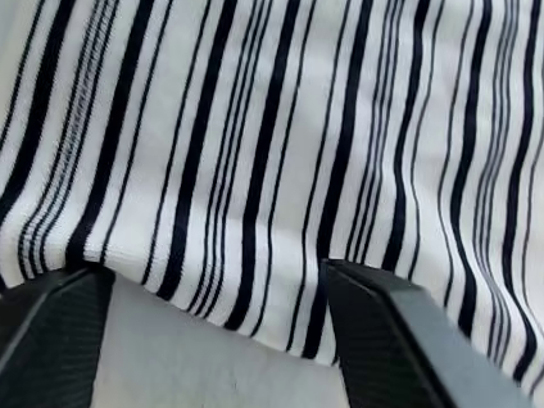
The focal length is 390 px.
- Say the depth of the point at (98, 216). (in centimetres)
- 9.0 cm.
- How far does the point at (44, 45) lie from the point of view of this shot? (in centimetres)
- 9.8 cm.
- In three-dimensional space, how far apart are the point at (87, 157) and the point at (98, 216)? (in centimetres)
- 1.6 cm.
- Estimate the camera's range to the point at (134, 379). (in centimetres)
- 9.9 cm.
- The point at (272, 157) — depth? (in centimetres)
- 11.2 cm.
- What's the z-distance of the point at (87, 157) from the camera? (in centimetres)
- 9.4 cm.
